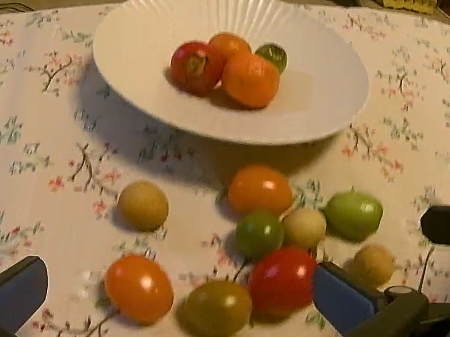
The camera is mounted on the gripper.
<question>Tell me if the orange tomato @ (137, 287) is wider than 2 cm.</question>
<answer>yes</answer>
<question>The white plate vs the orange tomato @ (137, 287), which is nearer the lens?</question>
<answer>orange tomato</answer>
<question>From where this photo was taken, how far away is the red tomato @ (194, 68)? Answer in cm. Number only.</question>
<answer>28.6</answer>
